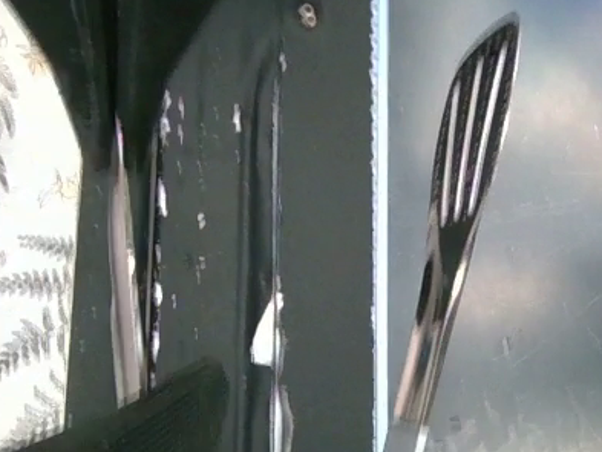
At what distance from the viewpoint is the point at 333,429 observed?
35.8cm

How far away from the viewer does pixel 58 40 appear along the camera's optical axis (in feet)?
0.40

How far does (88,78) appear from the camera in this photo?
0.13m

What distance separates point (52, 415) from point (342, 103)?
0.731 ft

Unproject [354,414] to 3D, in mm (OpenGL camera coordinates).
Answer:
(30, -106, -364)

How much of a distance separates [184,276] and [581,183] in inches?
11.38

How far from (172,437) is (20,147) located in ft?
0.81

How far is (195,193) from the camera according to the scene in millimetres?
358

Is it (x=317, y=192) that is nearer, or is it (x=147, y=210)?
(x=147, y=210)

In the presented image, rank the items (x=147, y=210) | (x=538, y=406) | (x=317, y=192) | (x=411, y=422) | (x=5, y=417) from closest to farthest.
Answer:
1. (x=411, y=422)
2. (x=5, y=417)
3. (x=147, y=210)
4. (x=317, y=192)
5. (x=538, y=406)

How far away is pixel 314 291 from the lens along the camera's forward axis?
0.37 m

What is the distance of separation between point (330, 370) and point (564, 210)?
211 mm

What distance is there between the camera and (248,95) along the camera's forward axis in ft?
1.24

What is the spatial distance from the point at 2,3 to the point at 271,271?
175 millimetres

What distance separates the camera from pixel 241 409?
0.35 m

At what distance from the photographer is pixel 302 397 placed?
35.6cm

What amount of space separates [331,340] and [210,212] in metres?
0.09

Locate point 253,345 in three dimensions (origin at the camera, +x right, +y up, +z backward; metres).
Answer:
(-0.024, -0.063, -0.353)

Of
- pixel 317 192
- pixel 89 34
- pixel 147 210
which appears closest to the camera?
pixel 89 34

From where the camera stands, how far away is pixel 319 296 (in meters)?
0.37

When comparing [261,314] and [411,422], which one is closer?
[411,422]

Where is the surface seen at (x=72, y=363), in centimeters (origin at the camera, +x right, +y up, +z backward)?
(-10.3, -6.5, -32.5)

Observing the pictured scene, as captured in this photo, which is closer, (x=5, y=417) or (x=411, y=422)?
(x=411, y=422)
